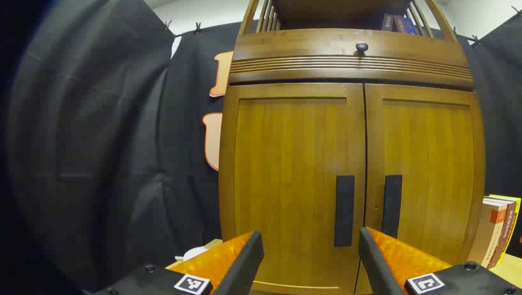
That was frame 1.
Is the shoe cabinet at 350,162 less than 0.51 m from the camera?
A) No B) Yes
B
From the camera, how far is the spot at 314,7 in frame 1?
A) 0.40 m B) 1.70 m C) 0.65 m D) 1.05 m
C
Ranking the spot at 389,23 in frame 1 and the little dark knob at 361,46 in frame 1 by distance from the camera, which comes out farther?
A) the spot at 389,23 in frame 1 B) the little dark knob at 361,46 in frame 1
A
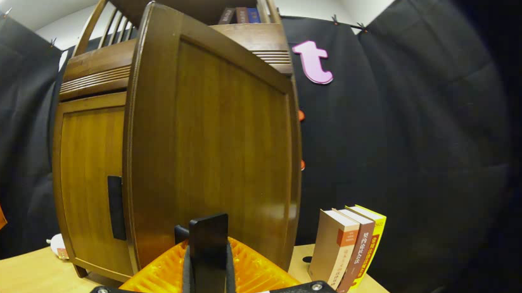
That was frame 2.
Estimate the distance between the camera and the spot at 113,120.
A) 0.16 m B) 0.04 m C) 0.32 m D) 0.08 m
C
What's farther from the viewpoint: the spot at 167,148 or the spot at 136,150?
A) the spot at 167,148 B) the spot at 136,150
A
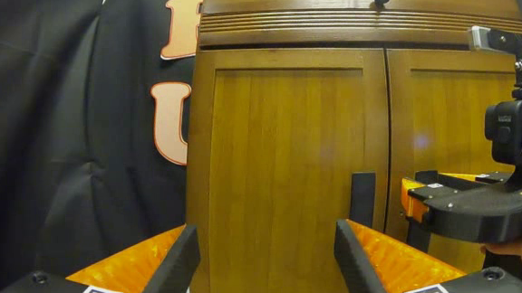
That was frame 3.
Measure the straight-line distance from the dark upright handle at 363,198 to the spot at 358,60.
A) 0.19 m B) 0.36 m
A
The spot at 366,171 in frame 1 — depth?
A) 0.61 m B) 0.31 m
B
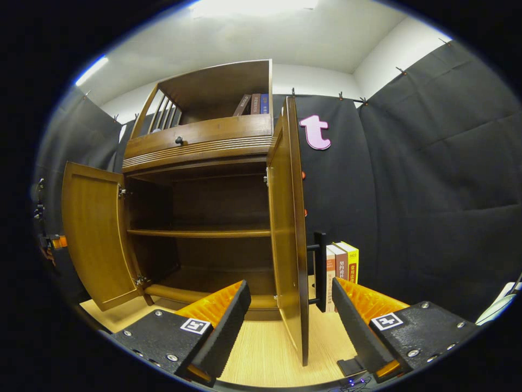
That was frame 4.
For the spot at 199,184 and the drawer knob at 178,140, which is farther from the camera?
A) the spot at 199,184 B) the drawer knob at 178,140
A
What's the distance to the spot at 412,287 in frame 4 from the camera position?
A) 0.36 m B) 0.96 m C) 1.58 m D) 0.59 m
D
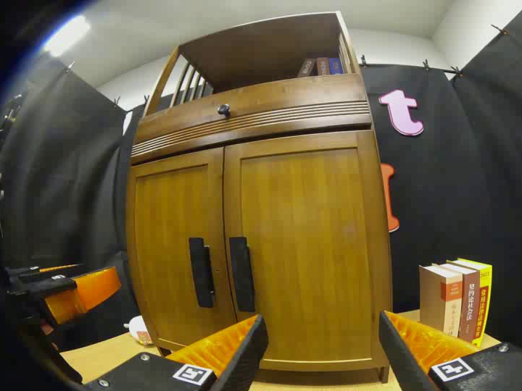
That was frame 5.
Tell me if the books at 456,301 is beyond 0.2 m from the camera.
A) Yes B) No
A
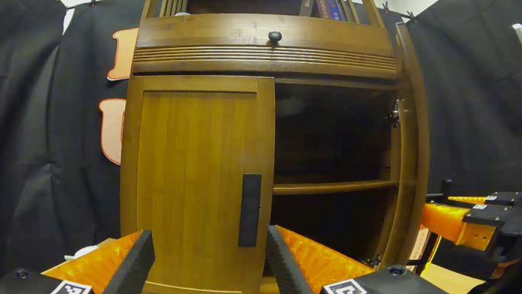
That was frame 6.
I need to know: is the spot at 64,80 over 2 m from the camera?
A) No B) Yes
A
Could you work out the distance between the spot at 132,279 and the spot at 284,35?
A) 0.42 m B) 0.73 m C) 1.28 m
A
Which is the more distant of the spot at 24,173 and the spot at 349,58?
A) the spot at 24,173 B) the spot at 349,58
A
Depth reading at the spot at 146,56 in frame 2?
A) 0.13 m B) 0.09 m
A
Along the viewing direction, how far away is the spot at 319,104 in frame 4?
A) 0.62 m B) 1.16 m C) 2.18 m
B
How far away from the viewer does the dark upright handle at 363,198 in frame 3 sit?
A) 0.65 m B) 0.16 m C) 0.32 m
C
